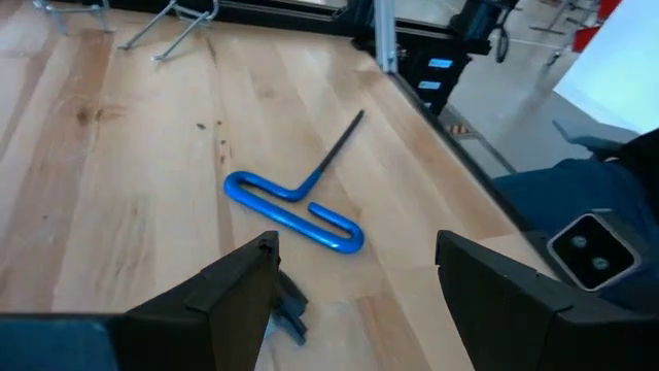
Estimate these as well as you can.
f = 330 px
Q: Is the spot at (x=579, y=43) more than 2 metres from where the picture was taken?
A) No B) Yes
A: B) Yes
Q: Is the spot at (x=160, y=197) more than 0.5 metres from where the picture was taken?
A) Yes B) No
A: B) No
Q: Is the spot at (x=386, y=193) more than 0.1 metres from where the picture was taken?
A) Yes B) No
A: A) Yes
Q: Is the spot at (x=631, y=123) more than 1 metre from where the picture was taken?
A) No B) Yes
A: B) Yes
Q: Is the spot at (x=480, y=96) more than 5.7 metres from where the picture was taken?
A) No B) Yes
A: A) No
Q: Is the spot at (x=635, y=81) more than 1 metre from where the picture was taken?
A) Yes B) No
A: A) Yes
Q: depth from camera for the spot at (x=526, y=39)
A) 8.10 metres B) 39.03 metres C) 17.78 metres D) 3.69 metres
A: D) 3.69 metres
